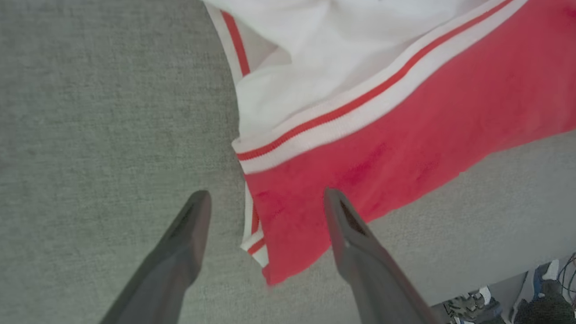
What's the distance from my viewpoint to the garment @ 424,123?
Approximately 150 mm

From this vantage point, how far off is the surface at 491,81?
Approximately 157 mm

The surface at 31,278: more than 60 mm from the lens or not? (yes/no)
Yes

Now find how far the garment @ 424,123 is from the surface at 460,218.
Approximately 85 mm

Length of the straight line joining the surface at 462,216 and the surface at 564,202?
Approximately 120 mm

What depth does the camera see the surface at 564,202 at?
Approximately 239 mm

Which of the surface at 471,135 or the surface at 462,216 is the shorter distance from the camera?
The surface at 471,135

